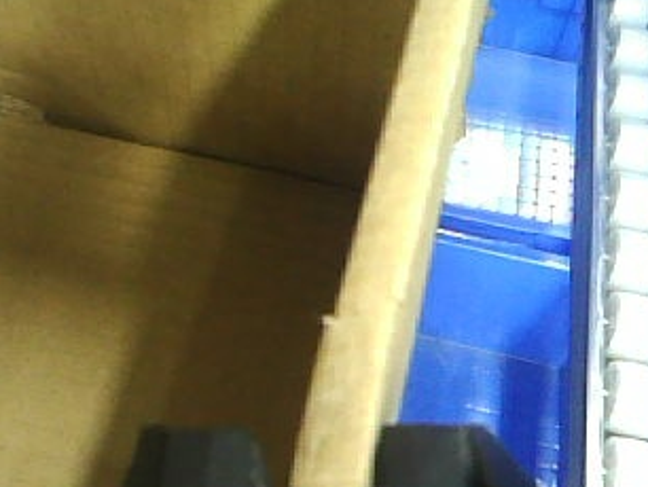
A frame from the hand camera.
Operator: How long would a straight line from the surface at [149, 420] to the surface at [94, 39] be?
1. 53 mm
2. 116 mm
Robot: 2
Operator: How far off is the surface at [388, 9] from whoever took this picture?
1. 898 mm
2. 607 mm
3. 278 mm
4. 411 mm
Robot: 3
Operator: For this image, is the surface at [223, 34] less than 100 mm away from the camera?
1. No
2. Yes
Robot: 1
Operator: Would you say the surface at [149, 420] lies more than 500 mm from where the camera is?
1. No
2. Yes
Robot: 1
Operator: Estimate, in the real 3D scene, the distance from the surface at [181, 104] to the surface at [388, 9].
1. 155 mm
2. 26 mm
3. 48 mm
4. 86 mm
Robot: 4
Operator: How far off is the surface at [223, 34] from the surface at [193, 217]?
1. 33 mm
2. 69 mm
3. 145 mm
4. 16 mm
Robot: 2
